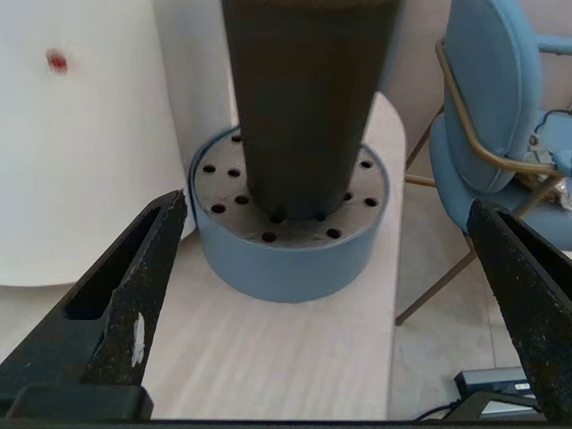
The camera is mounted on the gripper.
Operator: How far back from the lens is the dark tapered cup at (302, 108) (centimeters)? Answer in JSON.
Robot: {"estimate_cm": 16.5}
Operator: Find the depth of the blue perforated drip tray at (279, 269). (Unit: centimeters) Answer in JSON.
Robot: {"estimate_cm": 21.4}
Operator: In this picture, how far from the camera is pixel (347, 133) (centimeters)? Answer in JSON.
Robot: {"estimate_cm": 18.3}
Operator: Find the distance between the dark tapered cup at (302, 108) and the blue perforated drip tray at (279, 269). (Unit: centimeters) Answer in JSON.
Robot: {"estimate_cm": 9.0}
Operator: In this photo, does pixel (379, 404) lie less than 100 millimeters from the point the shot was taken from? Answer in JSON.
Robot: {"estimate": false}
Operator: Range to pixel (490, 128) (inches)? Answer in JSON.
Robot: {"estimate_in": 25.8}
